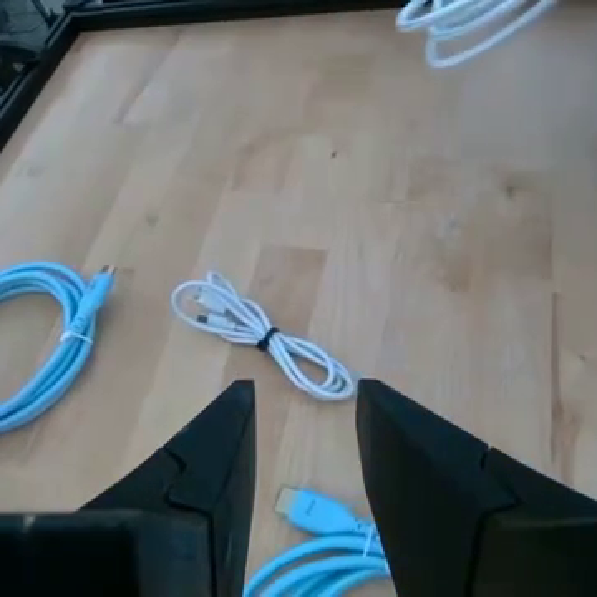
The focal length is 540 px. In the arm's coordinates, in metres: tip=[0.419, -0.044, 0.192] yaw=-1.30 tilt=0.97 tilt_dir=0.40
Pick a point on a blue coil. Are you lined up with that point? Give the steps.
Blue coil: pixel (0, 359)
Going straight down, the gripper lands at: (350, 555)
Error right in the picture ≈ -0.239 m
Error up in the picture ≈ 0.144 m
Picture right, in the arm's axes = (cos(yaw), sin(yaw)) = (cos(-1.30), sin(-1.30)) = (0.267, -0.964)
Picture up, in the arm's axes = (-sin(yaw), cos(yaw)) = (0.964, 0.267)
Move = error right × picture right + error up × picture up = -0.239 × (0.267, -0.964) + 0.144 × (0.964, 0.267) = (0.075, 0.269) m
Goal = tip + move = (0.419, -0.044) + (0.075, 0.269) = (0.494, 0.225) m
Length of the move = √(0.075² + 0.269²) = 0.279 m
Lined up (within 0.02 m)? 0.279 ≥ 0.02, so no
